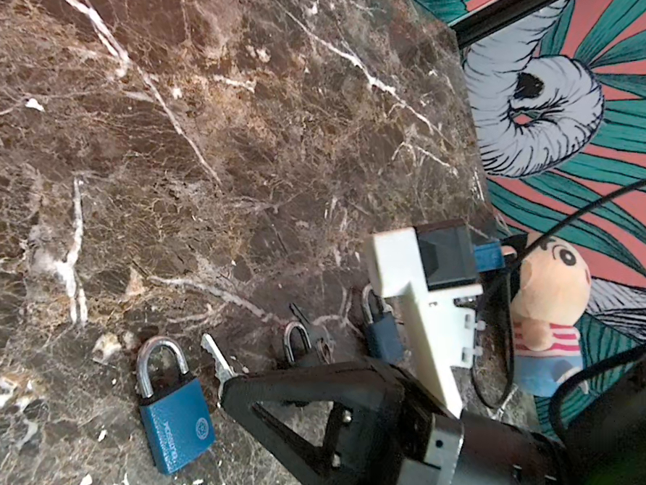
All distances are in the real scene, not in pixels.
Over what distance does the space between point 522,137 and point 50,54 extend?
71.3cm

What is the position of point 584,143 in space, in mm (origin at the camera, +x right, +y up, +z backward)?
(338, 125, -766)

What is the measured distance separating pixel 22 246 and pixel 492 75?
0.776 meters

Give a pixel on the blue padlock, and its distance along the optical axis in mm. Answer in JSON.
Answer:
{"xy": [175, 428], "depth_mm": 240}

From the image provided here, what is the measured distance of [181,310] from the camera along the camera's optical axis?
276 mm

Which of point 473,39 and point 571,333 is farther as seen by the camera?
point 473,39

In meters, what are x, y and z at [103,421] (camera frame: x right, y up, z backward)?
(-0.108, -0.083, -0.222)

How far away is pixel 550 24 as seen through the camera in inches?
31.24

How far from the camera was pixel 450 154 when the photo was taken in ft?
2.185

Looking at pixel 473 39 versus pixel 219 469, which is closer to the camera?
pixel 219 469

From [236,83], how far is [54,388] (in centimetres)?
24.0

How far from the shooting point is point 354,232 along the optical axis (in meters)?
0.448

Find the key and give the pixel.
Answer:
[221,362]

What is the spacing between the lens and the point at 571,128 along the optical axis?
77.4 centimetres

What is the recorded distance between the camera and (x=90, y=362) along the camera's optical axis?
0.730 ft

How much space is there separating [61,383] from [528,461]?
0.726ft

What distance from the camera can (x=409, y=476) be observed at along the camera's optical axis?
219 millimetres

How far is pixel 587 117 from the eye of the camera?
0.764 meters

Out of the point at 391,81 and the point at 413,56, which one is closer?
the point at 391,81
